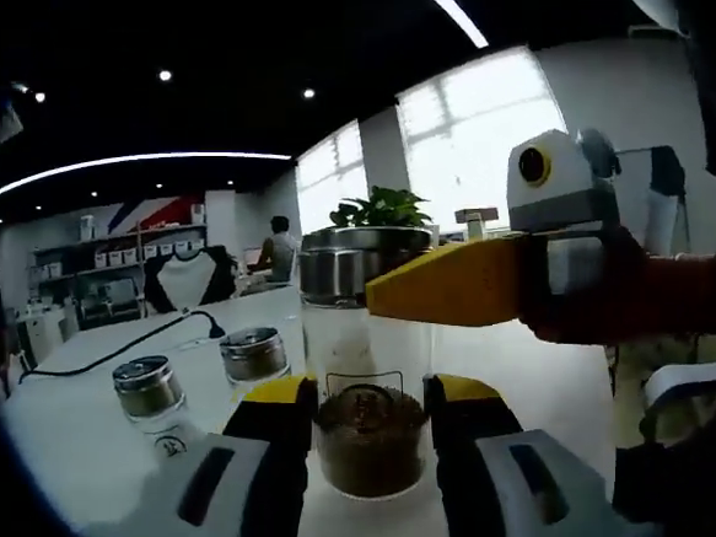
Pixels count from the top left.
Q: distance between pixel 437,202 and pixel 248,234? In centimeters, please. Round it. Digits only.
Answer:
393
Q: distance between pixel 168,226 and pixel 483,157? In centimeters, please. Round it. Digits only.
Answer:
500
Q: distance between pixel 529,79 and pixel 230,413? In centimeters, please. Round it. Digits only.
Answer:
283
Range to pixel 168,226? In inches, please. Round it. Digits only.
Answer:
150
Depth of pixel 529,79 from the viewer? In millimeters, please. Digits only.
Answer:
1498
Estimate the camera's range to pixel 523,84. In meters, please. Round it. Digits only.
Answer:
1.56
